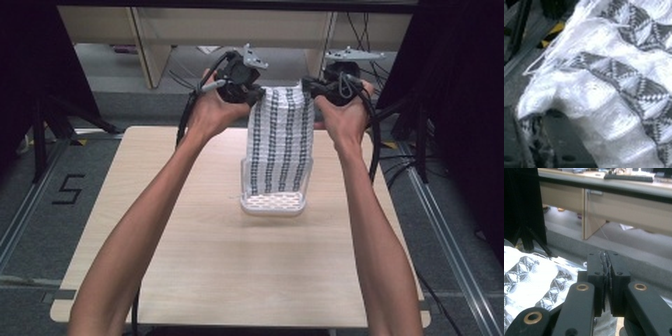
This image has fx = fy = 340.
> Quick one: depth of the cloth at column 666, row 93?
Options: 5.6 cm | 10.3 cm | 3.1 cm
10.3 cm
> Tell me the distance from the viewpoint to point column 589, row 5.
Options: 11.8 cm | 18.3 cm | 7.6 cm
11.8 cm
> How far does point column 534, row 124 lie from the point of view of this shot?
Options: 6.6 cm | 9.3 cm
9.3 cm
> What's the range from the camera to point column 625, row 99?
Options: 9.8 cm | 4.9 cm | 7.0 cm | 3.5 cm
9.8 cm
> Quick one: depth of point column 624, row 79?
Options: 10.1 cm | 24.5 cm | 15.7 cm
10.1 cm
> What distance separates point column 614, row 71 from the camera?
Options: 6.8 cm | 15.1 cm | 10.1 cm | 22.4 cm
10.1 cm
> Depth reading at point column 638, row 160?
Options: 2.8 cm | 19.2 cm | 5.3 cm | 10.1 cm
10.1 cm
